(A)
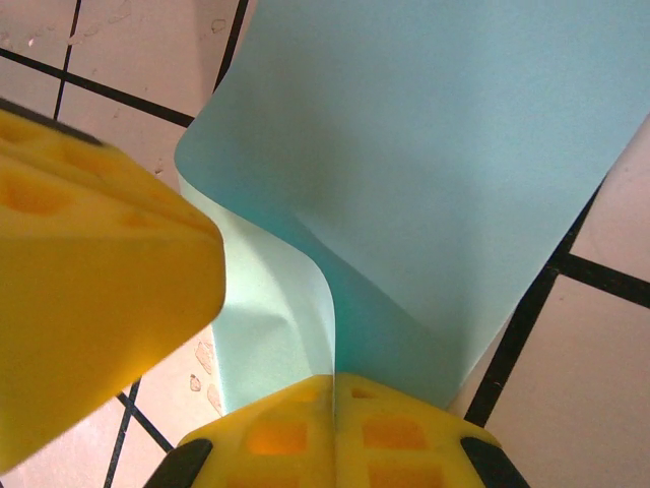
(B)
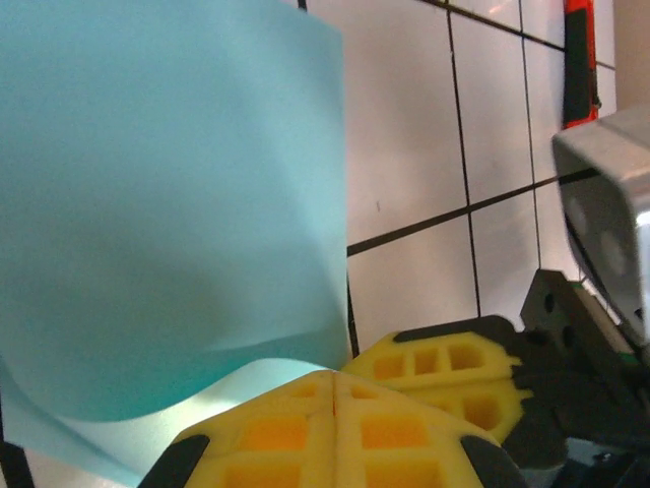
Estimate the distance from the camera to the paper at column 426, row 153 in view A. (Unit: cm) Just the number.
8.5
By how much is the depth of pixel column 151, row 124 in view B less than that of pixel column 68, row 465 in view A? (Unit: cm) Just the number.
6.8
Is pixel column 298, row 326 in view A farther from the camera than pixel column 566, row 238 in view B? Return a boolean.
False
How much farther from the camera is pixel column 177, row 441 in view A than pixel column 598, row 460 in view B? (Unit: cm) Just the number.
3.5
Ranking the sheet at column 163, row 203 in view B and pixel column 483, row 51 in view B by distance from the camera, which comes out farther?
pixel column 483, row 51 in view B
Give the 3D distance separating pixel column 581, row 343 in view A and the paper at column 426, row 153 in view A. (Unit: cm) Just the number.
4.6
